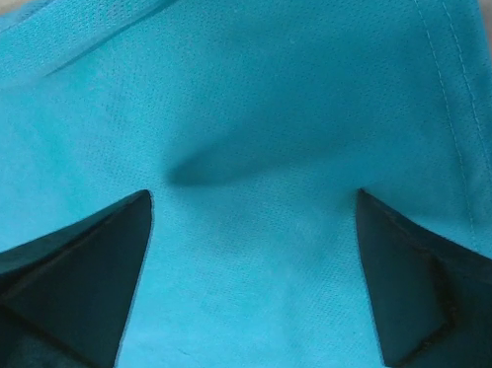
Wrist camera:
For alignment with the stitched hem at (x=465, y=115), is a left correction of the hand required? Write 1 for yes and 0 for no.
0
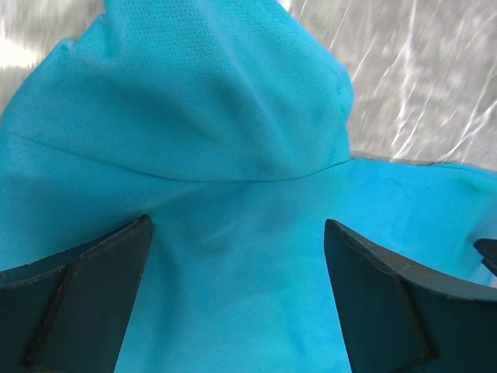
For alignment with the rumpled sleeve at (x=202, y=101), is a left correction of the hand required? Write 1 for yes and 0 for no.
1
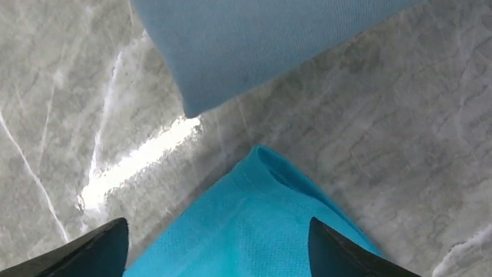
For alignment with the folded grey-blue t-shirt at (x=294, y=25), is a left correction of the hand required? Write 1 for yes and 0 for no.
0
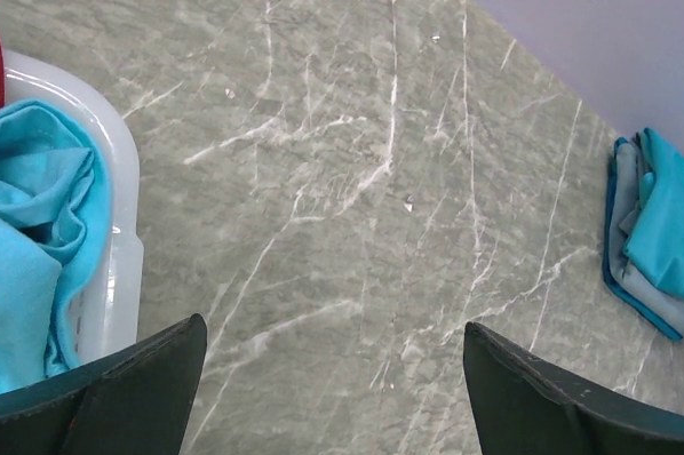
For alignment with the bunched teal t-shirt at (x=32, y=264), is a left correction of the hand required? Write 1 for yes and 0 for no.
1
